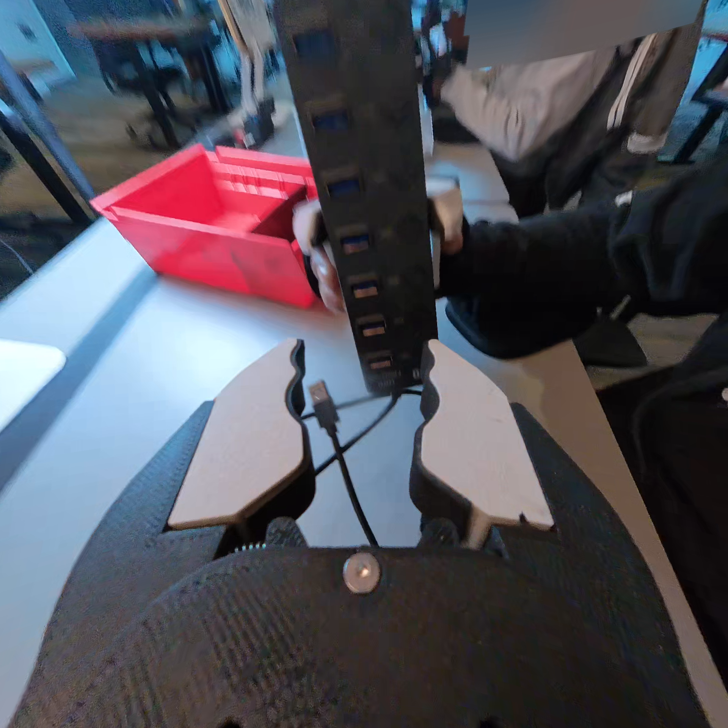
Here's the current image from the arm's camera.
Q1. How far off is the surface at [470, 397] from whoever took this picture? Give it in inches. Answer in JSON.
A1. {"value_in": 3.7}

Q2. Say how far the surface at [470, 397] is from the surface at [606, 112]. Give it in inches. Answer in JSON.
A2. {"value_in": 38.9}

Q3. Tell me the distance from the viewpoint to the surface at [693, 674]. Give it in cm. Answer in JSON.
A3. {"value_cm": 19.9}

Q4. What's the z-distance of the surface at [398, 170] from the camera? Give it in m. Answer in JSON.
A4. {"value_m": 0.126}

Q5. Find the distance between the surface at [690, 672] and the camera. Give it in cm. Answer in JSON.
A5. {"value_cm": 20.0}

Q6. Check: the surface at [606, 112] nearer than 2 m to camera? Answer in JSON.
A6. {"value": true}

